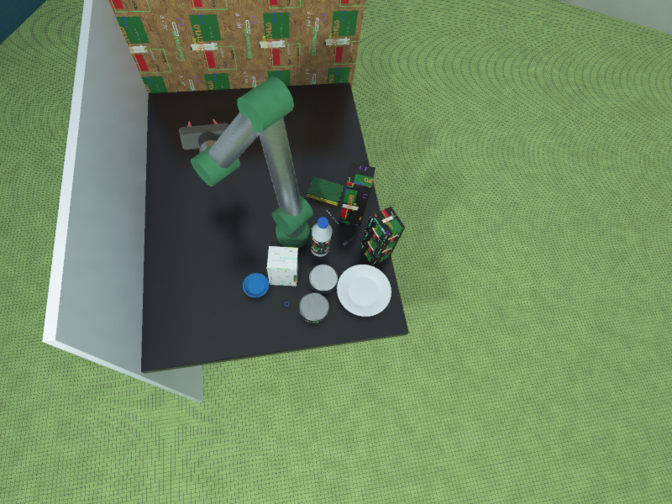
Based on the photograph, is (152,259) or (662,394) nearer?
(152,259)

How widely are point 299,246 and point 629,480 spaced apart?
1.863 meters

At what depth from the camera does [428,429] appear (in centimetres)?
187.2

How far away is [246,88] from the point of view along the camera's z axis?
5.069 ft

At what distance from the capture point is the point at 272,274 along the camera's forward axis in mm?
1155

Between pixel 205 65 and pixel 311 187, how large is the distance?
0.574 meters

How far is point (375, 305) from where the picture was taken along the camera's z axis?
122.8 centimetres

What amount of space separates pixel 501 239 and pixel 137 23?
6.462ft

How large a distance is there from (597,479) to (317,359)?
1361mm

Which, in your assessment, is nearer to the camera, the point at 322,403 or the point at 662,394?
the point at 322,403

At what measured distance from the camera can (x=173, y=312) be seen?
46.28 inches

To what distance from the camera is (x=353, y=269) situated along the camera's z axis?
1.262 meters

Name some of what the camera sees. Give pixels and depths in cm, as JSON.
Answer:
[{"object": "bowl", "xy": [255, 285], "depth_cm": 122.6}, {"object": "box", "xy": [381, 235], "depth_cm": 111.7}, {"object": "sponge", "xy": [325, 191], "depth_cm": 135.8}]

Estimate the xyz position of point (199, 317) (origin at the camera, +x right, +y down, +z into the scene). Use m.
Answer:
(-0.388, 0.188, 1.175)

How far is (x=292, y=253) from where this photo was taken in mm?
1139

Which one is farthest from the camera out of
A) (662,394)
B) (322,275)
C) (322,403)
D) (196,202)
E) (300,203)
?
(662,394)

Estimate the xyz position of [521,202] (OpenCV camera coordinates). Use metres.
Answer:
(1.092, -0.290, 2.437)

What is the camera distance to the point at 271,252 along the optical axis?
3.721 ft
